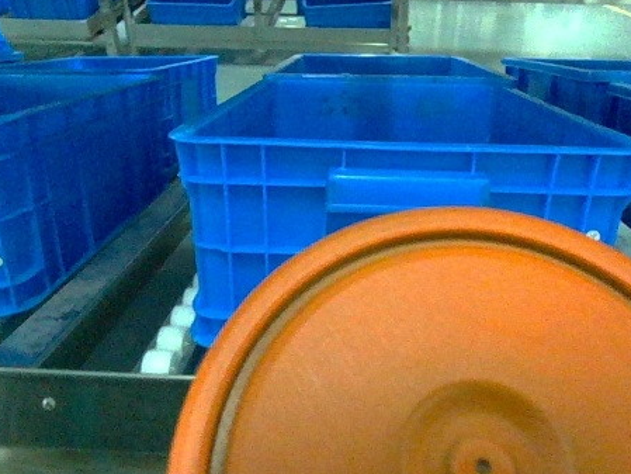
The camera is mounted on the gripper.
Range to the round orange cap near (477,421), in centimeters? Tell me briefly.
The round orange cap near (477,421) is at a depth of 12.4 centimeters.
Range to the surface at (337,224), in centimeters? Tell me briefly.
The surface at (337,224) is at a depth of 38.6 centimeters.
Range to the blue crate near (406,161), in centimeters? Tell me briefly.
The blue crate near (406,161) is at a depth of 36.8 centimeters.
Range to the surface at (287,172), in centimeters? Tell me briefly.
The surface at (287,172) is at a depth of 37.5 centimeters.
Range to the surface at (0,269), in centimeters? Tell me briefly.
The surface at (0,269) is at a depth of 46.4 centimeters.
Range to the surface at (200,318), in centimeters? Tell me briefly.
The surface at (200,318) is at a depth of 43.0 centimeters.
